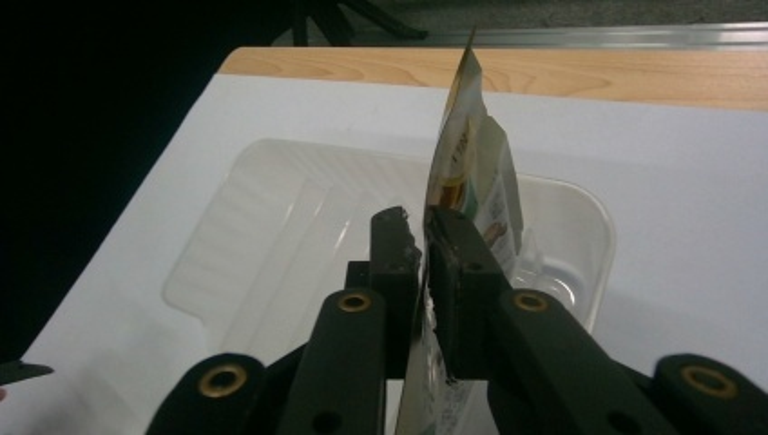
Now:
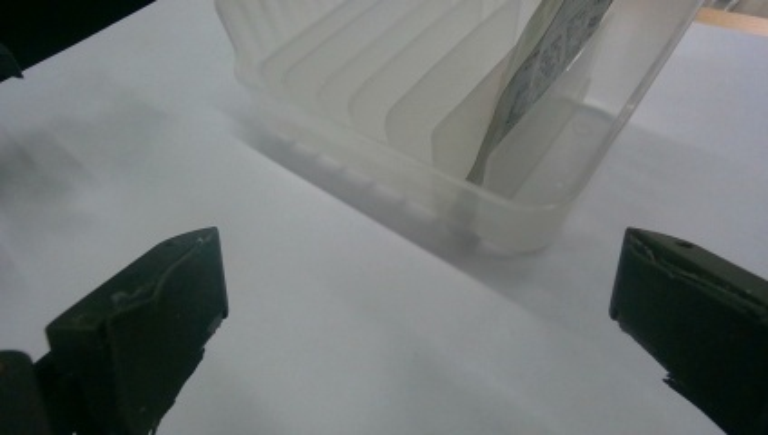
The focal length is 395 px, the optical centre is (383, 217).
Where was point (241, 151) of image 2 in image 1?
hidden
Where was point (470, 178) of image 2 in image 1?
out of view
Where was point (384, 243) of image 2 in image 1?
out of view
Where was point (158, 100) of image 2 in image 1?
[166, 322]
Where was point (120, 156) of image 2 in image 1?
[152, 398]
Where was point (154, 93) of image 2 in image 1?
[161, 313]
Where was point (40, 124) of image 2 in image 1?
[86, 368]
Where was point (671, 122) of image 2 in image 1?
[644, 273]
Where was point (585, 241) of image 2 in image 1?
out of view
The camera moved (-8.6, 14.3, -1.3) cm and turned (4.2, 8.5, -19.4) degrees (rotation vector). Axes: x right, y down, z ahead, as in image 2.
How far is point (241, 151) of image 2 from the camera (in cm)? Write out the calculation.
In image 1: hidden, so can't triangulate
Depth ≈ 28.6 cm
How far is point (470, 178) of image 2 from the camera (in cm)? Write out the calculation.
In image 1: out of view, so can't triangulate
Depth ≈ 17.8 cm
